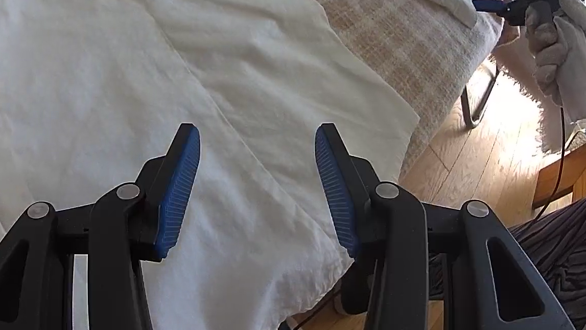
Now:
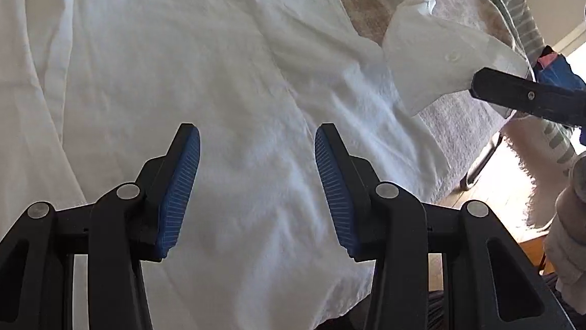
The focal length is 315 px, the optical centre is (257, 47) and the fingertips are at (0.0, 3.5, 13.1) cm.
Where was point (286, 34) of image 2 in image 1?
[181, 12]
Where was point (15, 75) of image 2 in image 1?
out of view
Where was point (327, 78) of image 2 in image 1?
[233, 47]
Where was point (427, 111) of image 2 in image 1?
[380, 58]
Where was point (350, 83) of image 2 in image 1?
[263, 46]
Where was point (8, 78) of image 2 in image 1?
out of view
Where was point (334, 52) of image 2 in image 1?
[242, 17]
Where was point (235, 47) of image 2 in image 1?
[126, 40]
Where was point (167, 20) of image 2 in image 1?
[60, 31]
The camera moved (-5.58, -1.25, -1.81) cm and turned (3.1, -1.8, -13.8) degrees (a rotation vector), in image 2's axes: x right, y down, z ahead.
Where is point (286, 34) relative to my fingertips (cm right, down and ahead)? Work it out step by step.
In image 1: (181, 12)
Lens distortion: small
Corrected for the turn = (181, 12) rotated by (-3.1, 1.8, 13.8) degrees = (200, 13)
Parallax in x = 200 - 286 = -86 px
Pixels from centre = 200 - 257 = -57 px
Depth = (focal length · move right - pixels from centre · move ahead) / parallax = (315 · (-5.58) - (-57) · (-1.81)) / (-86) = (-1757.7 - 103.17) / (-86) = -1860.87 / (-86) = 21.6 cm
Right of the camera = (x - centre x) · depth / focal length = (286 - 257) · 21.6 / 315 = 2.0 cm
Down from the camera = (y - centre y) · depth / focal length = (34 - 47) · 21.6 / 315 = -0.9 cm
From the fingertips = (right, down, depth) - fingertips = (2.0, -0.9, 21.6) - (0.0, 3.5, 13.1) = (2.0, -4.4, 8.5) cm
Between the fingers? no
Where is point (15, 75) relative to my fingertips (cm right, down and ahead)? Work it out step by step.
In image 1: out of view, so can't triangulate
Depth by eye ≈ 11.8 cm
Right of the camera ≈ -11.7 cm
Down from the camera ≈ 1.3 cm
From the fingertips = (right, down, depth) - fingertips = (-11.7, 1.3, 11.8) - (0.0, 3.5, 13.1) = (-11.7, -2.2, -1.3) cm
Between the fingers? no
